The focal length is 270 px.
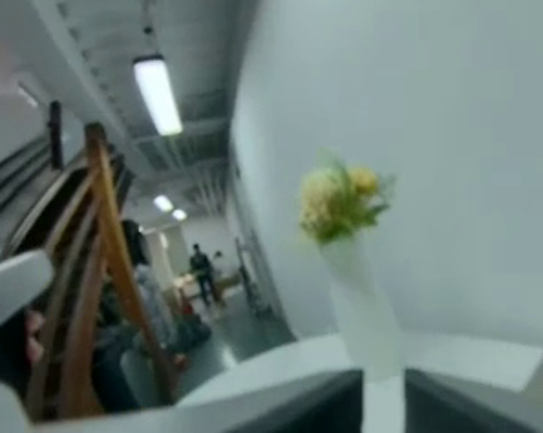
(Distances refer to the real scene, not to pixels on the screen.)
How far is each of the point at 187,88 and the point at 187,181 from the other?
6.823 ft

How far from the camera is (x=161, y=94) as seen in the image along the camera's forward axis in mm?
2141

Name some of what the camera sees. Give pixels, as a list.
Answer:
- wooden staircase (88,256)

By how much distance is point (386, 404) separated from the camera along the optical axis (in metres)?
0.307

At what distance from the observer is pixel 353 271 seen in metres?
0.379

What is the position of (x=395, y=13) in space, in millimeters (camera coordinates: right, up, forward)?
(193, 380, 407)

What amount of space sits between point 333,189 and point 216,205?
492.1 cm

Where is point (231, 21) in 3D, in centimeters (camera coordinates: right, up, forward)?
(-39.4, 144.5, 194.8)

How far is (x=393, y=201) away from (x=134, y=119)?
3153 millimetres

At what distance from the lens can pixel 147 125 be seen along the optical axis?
3.169m

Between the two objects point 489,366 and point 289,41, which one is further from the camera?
point 289,41

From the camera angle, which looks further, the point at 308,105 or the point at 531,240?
the point at 308,105

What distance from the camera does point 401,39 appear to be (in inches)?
16.29

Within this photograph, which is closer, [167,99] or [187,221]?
[167,99]

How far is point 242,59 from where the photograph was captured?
5.992 ft

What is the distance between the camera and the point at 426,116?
0.400 m

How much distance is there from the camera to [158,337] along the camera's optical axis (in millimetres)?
2642

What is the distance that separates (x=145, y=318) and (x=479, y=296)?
8.368ft
